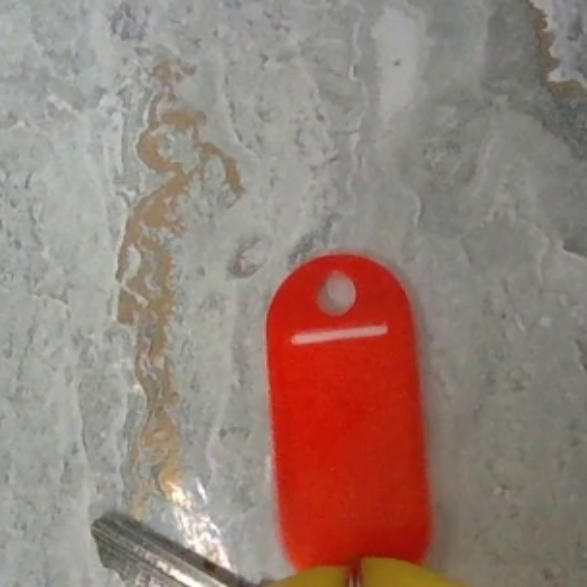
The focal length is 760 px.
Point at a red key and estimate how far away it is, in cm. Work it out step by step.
Location: (346, 412)
Opposite edges: (271, 416), (421, 403)
Size in the image = √((421 − 271)² + (416 − 403)²) = 151 px
True size ≈ 2.2 cm
Depth = focal length × true size ÷ size in the image = 760 × 2.2 ÷ 151 = 11.1 cm
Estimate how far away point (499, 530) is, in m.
0.104
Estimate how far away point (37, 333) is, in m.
0.127
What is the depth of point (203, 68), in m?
0.123
